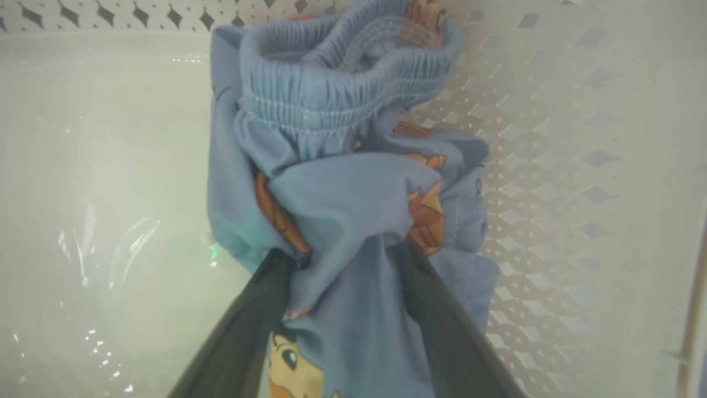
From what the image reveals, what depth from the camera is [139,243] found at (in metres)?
0.123

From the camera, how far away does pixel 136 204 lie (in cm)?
12.1

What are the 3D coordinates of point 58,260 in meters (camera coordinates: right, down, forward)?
(-0.123, 0.029, 0.111)

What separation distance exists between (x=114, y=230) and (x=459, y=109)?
0.662ft

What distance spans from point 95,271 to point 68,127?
0.062m

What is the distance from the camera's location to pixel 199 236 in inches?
5.25

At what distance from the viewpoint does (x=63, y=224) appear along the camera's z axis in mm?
110

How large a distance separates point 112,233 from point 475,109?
217 mm

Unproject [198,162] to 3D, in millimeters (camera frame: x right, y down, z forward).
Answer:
(-72, -14, 130)

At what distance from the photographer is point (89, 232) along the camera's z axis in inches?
4.51

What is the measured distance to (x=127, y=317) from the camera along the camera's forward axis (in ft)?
0.405

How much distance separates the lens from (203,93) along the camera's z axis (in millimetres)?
124

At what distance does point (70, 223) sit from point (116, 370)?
7.2 centimetres

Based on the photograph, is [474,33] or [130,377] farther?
[474,33]

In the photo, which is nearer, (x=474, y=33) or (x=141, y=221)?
(x=141, y=221)

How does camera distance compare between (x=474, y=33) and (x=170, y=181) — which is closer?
(x=170, y=181)

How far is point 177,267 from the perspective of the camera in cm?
13.0
